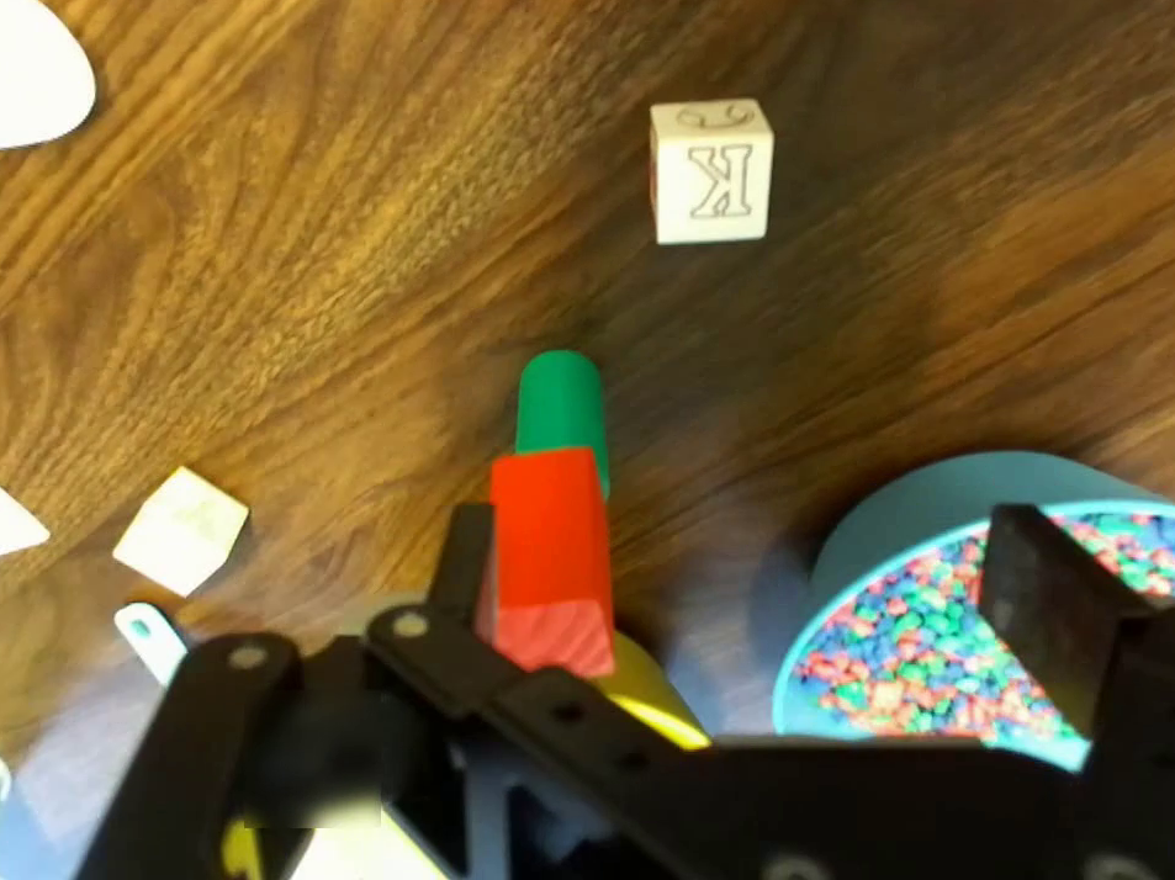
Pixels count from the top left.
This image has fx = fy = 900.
I'd like to know the width of the white block.
[A] 3.2 cm
[B] 1.5 cm
[C] 6.5 cm
[D] 13.3 cm
[A]
depth of the white block
[A] 14.2 cm
[B] 24.3 cm
[C] 41.7 cm
[B]
